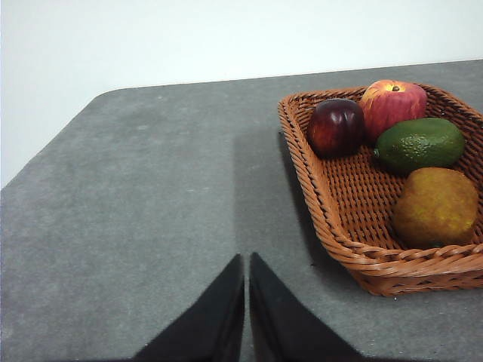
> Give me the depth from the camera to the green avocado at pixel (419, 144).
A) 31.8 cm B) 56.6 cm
A) 31.8 cm
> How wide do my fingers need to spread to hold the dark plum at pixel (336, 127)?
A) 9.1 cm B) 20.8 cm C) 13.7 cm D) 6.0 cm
D) 6.0 cm
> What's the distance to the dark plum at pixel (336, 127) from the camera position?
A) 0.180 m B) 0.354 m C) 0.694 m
B) 0.354 m
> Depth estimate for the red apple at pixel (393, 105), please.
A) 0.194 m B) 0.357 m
B) 0.357 m
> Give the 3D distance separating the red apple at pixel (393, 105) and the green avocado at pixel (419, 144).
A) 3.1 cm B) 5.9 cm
B) 5.9 cm
